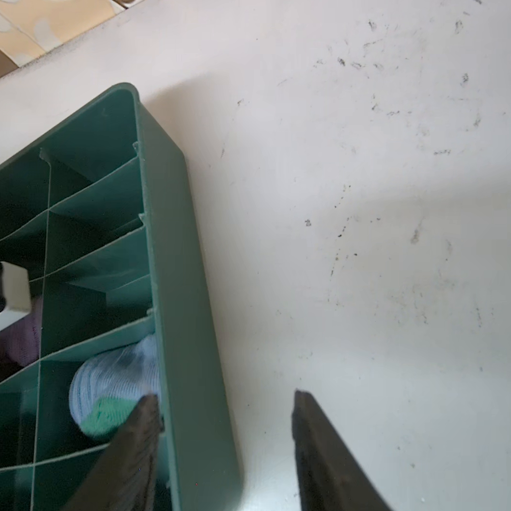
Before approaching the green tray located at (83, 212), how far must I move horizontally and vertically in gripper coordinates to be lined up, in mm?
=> left by 124 millimeters, down by 32 millimeters
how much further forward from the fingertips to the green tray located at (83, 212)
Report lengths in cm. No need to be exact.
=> 21 centimeters
